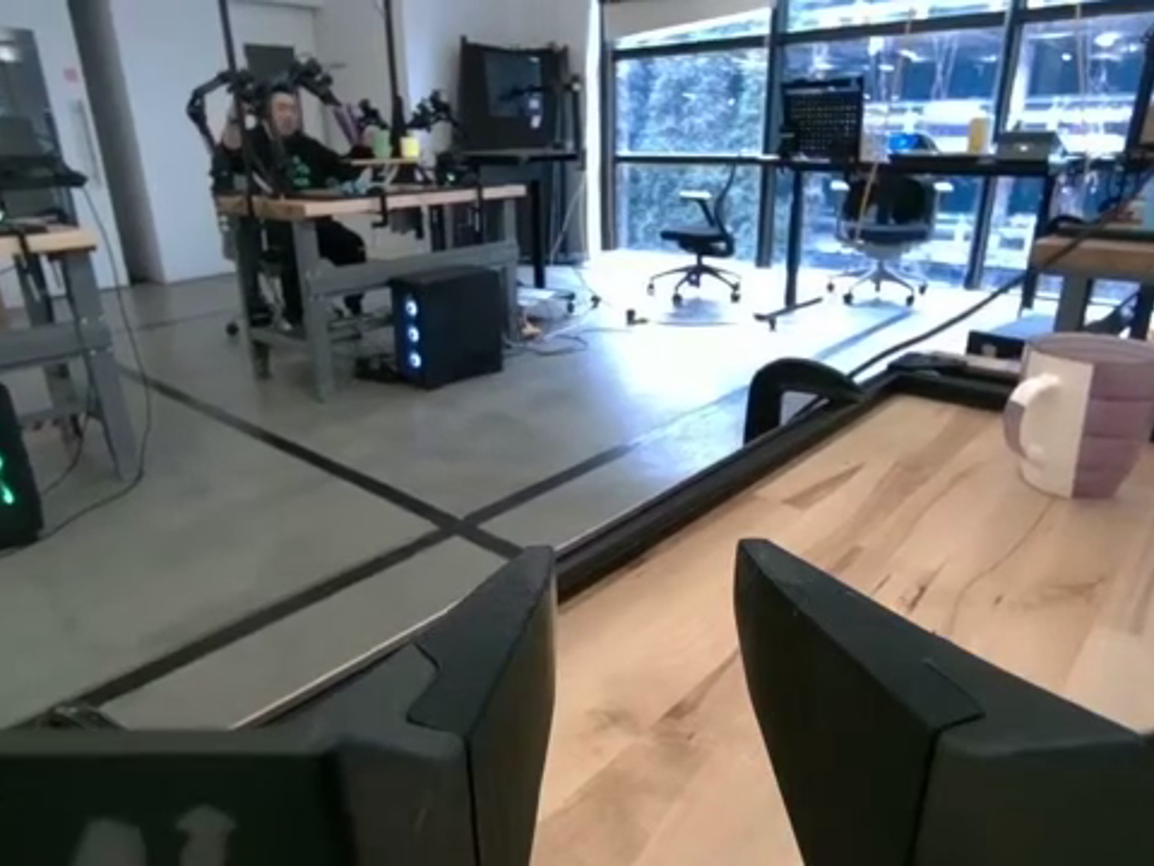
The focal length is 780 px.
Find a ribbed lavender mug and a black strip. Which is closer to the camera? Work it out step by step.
Ribbed lavender mug: pixel (1083, 407), depth ≈ 51.4 cm
Black strip: pixel (287, 446), depth ≈ 284.1 cm
Depths: 51.4 < 284.1
Answer: ribbed lavender mug
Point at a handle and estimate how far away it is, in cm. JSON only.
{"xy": [1034, 388], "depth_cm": 52.5}
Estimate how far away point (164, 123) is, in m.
4.902
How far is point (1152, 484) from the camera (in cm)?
57.2
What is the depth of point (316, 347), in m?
3.109
